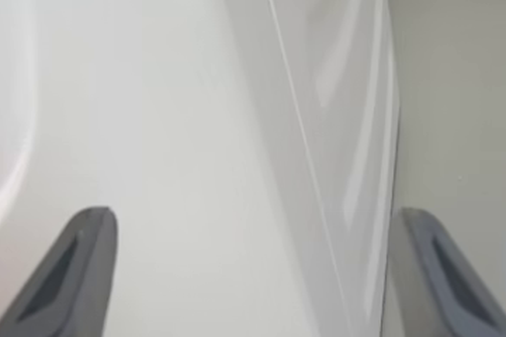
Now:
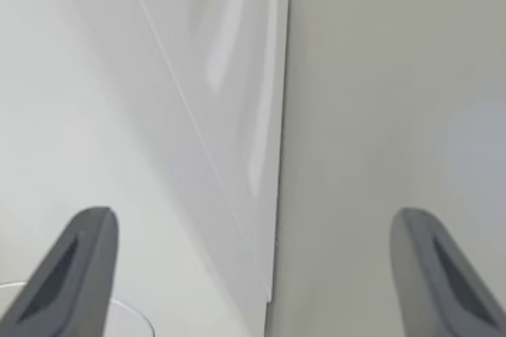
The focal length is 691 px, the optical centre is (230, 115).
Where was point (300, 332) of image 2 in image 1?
out of view
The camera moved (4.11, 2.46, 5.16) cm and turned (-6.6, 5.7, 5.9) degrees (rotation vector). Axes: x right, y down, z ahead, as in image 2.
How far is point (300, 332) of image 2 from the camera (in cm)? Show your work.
In image 1: out of view, so can't triangulate
Depth ≈ 44.6 cm
